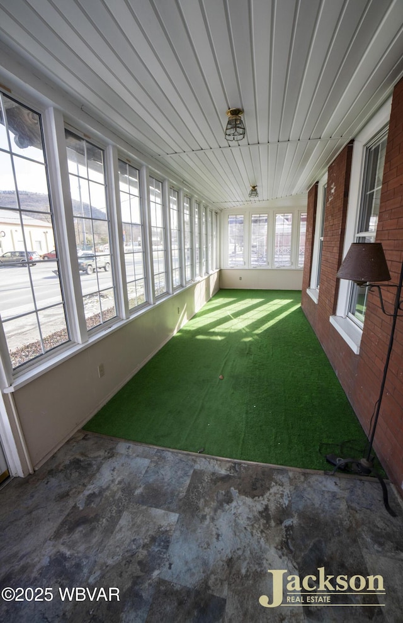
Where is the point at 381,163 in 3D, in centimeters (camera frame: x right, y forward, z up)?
(182, 264, 150)

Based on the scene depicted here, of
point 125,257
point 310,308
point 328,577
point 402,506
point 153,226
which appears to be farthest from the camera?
point 310,308

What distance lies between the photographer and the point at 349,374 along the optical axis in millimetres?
2879

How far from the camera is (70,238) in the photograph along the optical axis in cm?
235

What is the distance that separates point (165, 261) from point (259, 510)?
3.90 meters

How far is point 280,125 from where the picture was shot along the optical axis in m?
2.73

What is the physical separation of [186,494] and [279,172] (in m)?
4.76

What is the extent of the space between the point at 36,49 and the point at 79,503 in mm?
2967

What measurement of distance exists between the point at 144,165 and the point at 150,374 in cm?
293

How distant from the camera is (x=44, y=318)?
2.24m

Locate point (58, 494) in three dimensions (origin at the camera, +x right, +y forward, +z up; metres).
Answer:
(-1.02, 1.86, -1.31)

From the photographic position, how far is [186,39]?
1.57 meters

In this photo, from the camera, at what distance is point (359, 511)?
1.69 meters

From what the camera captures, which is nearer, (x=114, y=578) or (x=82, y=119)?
(x=114, y=578)

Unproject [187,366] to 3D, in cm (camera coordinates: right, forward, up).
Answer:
(-21, 379, -80)

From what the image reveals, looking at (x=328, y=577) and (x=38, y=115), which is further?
(x=38, y=115)

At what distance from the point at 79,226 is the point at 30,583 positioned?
2.57 meters

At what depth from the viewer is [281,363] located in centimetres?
383

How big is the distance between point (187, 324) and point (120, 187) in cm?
326

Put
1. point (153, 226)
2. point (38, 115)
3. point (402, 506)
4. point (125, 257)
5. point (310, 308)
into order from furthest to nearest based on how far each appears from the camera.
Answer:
1. point (310, 308)
2. point (153, 226)
3. point (125, 257)
4. point (38, 115)
5. point (402, 506)

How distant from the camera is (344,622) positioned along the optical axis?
1.21 metres

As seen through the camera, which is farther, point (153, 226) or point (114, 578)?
point (153, 226)

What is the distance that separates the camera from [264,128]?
2.78 meters
